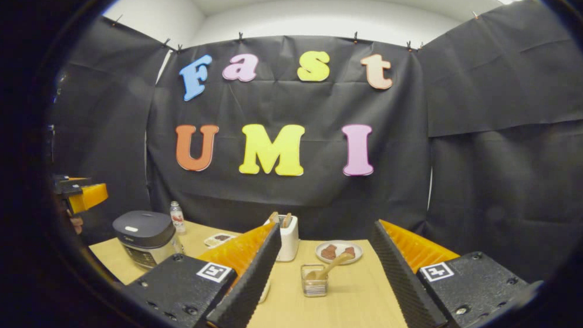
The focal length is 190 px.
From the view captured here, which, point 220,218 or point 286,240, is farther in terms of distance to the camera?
point 220,218

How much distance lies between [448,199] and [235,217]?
116.4 cm

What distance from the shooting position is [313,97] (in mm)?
1009

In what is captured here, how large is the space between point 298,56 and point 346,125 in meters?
0.607

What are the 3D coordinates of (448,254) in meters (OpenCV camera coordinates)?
(0.088, 0.065, 0.070)

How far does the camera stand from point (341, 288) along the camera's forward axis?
1.557 ft

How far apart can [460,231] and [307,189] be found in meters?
0.845

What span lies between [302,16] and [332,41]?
1.766 feet

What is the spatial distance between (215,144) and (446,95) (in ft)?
4.431

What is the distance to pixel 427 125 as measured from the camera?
876 millimetres

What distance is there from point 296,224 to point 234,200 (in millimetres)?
419

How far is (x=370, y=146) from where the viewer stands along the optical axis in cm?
92.9

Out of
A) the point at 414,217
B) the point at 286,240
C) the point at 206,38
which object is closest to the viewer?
the point at 286,240

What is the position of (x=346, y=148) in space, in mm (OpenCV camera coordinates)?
(286, -94, 958)

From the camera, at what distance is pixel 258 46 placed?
1044 millimetres

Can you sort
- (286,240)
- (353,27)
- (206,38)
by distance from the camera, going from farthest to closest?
(206,38) → (353,27) → (286,240)

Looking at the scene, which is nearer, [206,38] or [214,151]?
[214,151]

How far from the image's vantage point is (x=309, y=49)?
3.330 ft

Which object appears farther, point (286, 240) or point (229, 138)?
point (229, 138)

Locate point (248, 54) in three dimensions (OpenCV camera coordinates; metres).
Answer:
(-0.326, -0.818, 1.049)

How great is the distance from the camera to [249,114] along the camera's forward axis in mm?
1048

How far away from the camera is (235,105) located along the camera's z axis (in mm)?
1053

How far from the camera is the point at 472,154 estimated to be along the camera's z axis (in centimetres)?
55.8
